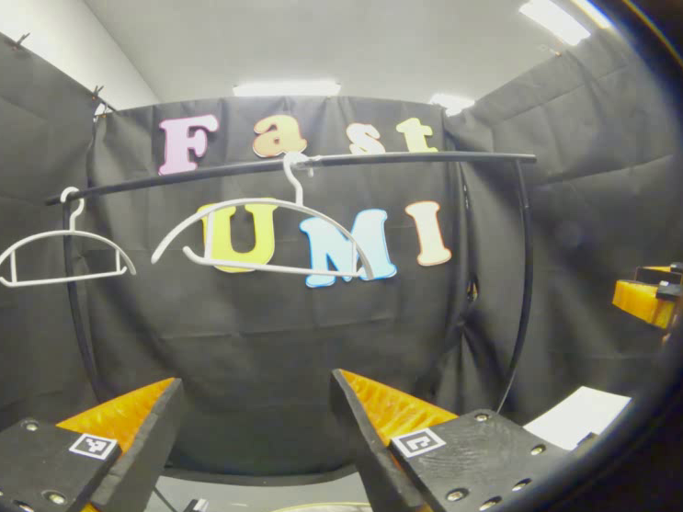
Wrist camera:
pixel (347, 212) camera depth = 986 millimetres.
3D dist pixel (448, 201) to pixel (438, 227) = 138 millimetres.
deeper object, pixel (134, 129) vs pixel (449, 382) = Pixel (449, 382).
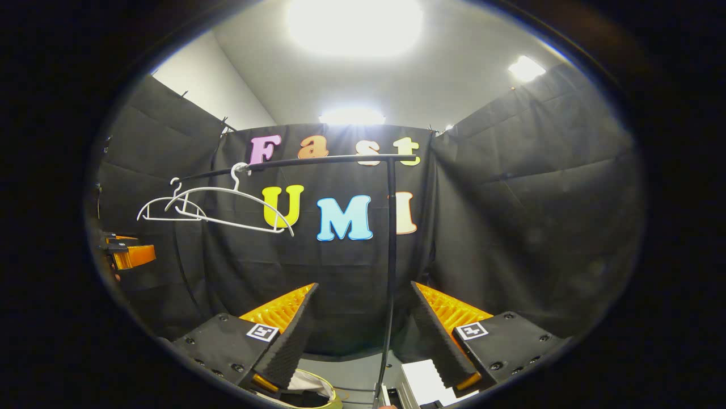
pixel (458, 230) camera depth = 853 millimetres.
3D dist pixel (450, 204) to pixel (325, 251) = 781 millimetres.
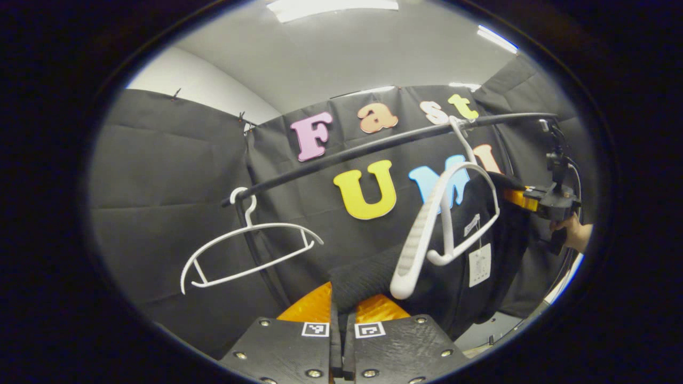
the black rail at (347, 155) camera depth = 245 millimetres.
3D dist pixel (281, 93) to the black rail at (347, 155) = 2544 millimetres.
